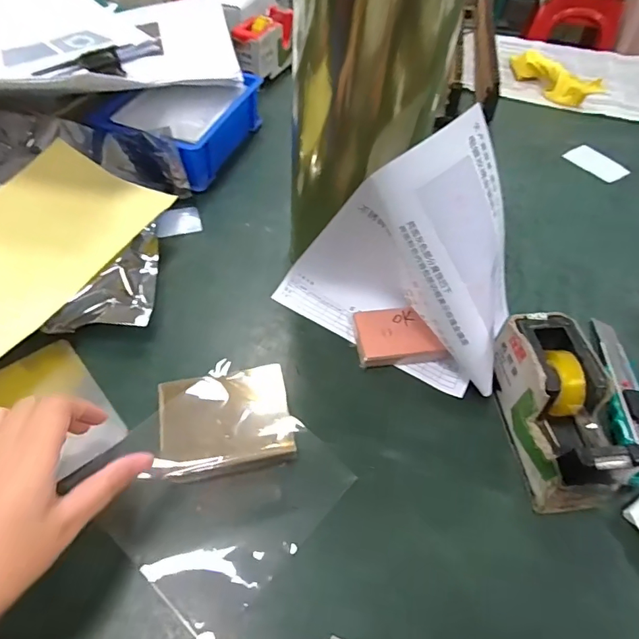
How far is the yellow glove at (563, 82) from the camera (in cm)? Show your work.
Edge pixels: (514, 55), (600, 93)
True size ≈ 15.8 cm
Size in the image = √((600 - 514)² + (93 - 55)²) = 94 px
Focal length ≈ 470 px
Depth = focal length · true size / size in the image = 470 · 15.8 / 94 = 79.0 cm
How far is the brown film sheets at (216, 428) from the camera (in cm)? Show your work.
Edge pixels: (159, 423), (300, 423)
True size ≈ 11.3 cm
Size in the image = 300 - 159 = 141 px
Depth = focal length · true size / size in the image = 470 · 11.3 / 141 = 37.7 cm
